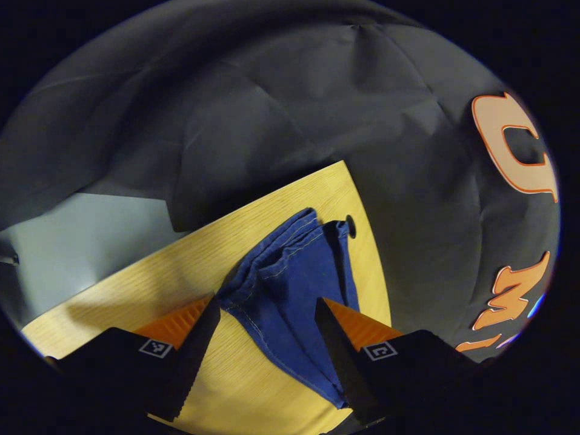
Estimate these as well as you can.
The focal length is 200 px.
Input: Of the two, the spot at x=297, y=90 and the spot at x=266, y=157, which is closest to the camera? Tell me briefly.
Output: Closer: the spot at x=297, y=90
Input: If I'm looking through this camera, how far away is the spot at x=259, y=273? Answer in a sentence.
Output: The depth is 20.5 cm.
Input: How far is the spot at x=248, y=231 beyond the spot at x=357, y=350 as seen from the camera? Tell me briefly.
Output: Estimated 15.2 cm.
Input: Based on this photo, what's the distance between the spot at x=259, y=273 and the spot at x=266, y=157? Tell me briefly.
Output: Approximately 42.1 cm.
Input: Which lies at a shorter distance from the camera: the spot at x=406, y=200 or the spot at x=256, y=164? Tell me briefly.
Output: The spot at x=406, y=200.
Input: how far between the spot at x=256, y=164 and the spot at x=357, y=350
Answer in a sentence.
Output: They're about 55.4 cm apart.
